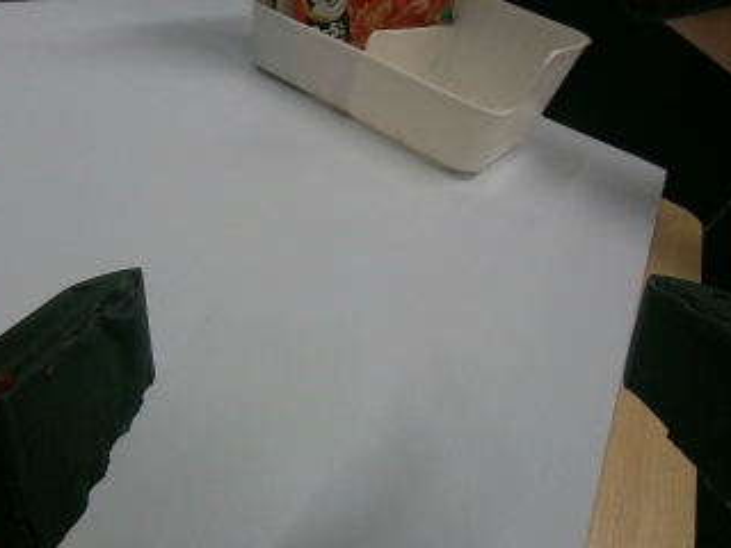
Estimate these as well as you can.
The camera sees the point at (199, 81) at a depth of 0.359 metres.
The distance separating the point at (483, 266) and the point at (469, 113) is roughly 0.105 metres.
The depth at the point at (469, 113) is 0.316 metres.
The distance between the lens and the point at (366, 391) is 0.192 metres.
Of the point at (483, 26) and the point at (170, 396), the lower depth value goes to the point at (170, 396).
